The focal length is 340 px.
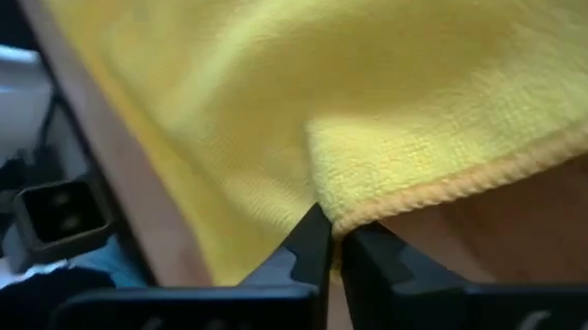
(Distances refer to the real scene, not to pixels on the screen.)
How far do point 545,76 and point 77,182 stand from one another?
0.863 ft

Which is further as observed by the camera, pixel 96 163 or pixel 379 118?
pixel 96 163

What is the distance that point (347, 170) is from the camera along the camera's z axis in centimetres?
10.0

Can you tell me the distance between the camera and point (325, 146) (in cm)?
11.0

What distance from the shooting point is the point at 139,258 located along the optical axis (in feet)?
0.778

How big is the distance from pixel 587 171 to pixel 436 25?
53 mm

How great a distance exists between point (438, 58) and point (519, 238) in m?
0.055

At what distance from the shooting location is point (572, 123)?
76 millimetres

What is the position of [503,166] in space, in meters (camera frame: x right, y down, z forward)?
(0.053, 0.000, 0.084)

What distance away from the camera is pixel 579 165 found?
0.080 m

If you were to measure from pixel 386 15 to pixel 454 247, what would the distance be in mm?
73

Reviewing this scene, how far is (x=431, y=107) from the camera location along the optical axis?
97 mm

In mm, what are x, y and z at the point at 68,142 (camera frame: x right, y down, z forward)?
(-179, -18, 268)

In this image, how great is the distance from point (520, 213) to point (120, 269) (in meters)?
0.239

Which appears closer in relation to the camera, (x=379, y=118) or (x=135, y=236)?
(x=379, y=118)

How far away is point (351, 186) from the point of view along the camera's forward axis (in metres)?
0.096

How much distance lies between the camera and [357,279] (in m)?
0.080

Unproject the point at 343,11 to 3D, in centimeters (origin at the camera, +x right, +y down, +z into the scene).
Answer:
(1.5, -4.8, 10.3)

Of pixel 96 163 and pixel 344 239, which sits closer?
pixel 344 239

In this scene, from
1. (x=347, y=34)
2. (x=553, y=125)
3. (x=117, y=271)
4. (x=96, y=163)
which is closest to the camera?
(x=553, y=125)

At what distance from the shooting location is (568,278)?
85 millimetres

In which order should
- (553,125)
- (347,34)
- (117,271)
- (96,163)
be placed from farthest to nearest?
(96,163) > (117,271) > (347,34) > (553,125)

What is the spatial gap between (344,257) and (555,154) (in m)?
0.058
